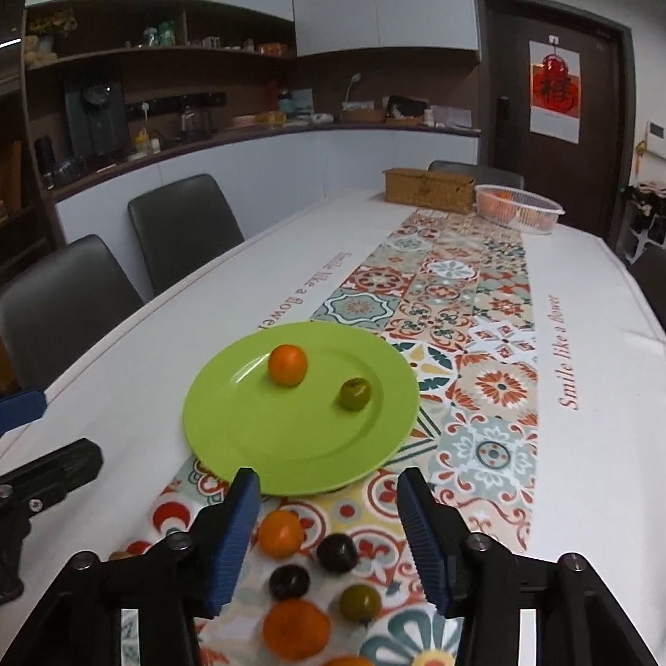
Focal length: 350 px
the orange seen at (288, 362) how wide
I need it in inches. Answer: about 1.5 inches
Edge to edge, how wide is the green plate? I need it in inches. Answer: about 8.5 inches
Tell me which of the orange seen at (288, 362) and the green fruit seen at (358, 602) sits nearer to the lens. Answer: the green fruit
